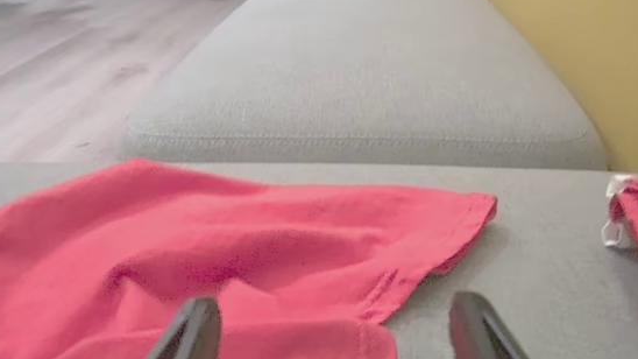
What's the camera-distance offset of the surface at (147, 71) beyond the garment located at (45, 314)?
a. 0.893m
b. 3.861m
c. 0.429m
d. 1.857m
d. 1.857m
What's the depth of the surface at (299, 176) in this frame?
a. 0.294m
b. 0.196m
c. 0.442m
c. 0.442m
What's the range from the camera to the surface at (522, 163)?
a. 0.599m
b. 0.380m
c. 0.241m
a. 0.599m
